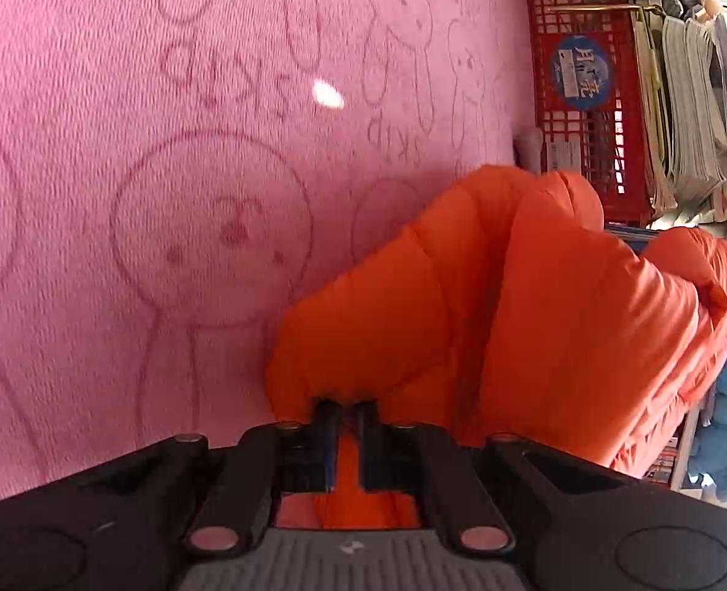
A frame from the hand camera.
[INFO] depth reading for pixel (x=162, y=222): 111 millimetres
[INFO] pixel (x=4, y=19) vs the red crate near (x=580, y=79) closest: pixel (x=4, y=19)
[INFO] pixel (x=605, y=213) observed depth: 476 millimetres
